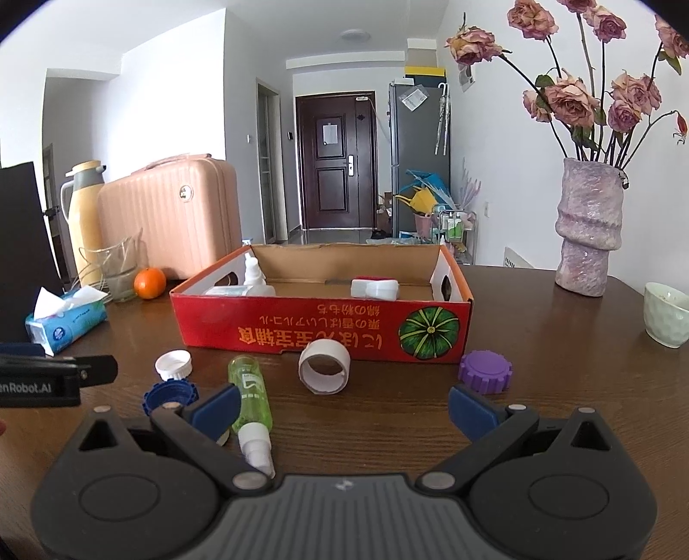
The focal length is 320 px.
Roughly how far is the blue cap at 168,394 from the point at 527,74 in the actual scene in inches? Number only. -> 59.8
in the picture how much farther away the red cardboard box at 301,331 is than the green spray bottle at 252,398
(Unit: inches) Number only. -> 3.4
What depth does the camera see the purple cap at 484,371 at in inches? Number only. -> 10.7
Need the closer of the blue cap at 168,394 and the point at 422,76 to the camera. -> blue cap at 168,394
